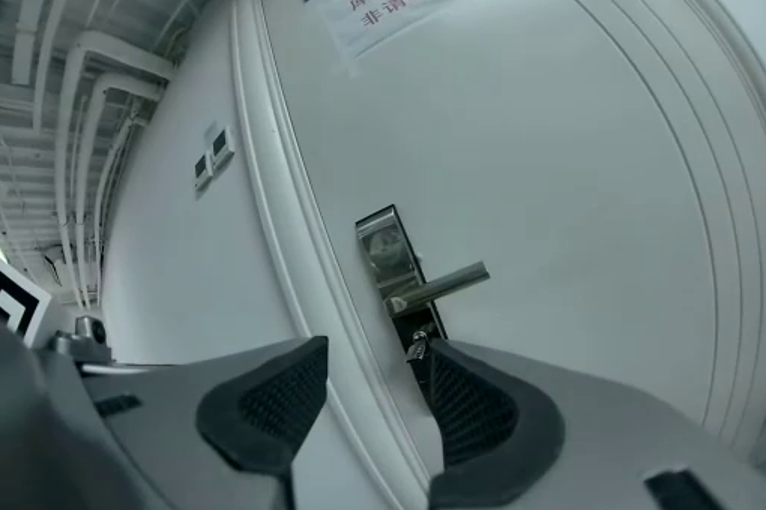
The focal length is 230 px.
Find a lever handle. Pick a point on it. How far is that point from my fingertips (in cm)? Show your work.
Where the fingertips would meet: at (368, 340), depth ≈ 10.7 cm
Lever handle: at (413, 300), depth ≈ 25.5 cm
Ahead = object depth − fingertip depth = 25.5 − 10.7 = 14.8 cm
Right of the fingertips ≈ 4.4 cm
Down from the fingertips ≈ 2.4 cm
Straight-line distance = √(ahead² + right² + down²) = √(14.8² + 4.4² + 2.4²) = 15.6 cm
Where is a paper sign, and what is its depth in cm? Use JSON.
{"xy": [356, 23], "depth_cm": 34.7}
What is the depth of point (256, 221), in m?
0.440
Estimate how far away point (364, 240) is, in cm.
34.4
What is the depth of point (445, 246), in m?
0.305
